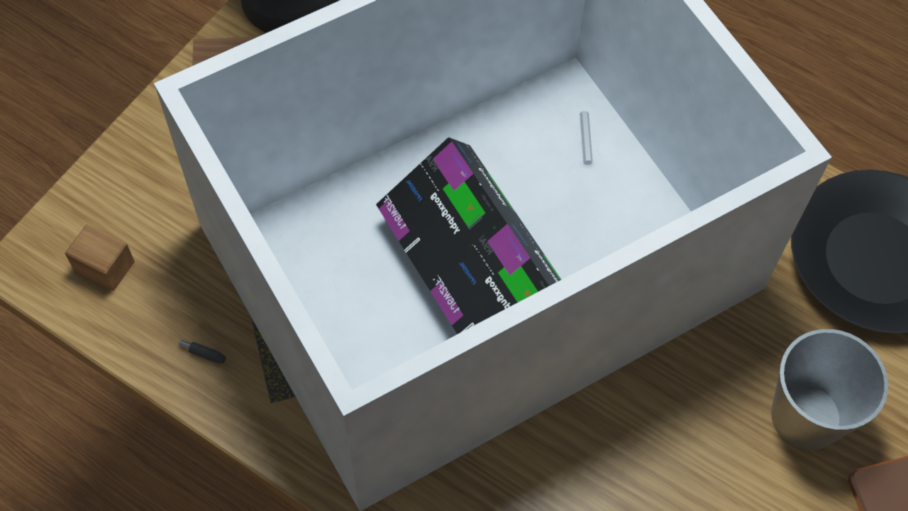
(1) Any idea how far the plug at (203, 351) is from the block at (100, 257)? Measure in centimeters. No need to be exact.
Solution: 12 centimeters
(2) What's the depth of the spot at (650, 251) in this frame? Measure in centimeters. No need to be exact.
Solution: 93 centimeters
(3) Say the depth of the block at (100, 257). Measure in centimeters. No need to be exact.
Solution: 113 centimeters
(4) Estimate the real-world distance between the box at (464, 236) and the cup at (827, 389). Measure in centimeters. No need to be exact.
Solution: 33 centimeters
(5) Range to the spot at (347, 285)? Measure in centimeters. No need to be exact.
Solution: 115 centimeters
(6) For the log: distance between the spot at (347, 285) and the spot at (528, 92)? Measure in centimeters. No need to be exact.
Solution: 26 centimeters
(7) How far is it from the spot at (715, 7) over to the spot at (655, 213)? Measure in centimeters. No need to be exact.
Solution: 106 centimeters
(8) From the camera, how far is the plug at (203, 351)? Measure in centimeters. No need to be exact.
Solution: 112 centimeters
